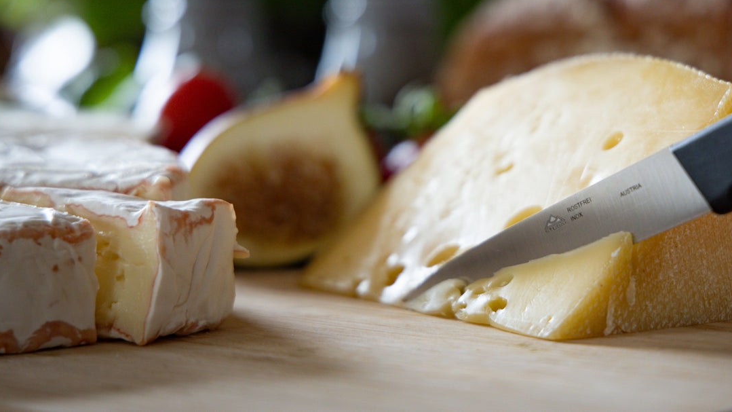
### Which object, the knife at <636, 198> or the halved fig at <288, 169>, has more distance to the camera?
The halved fig

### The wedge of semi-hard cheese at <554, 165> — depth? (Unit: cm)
Roughly 35.3 centimeters

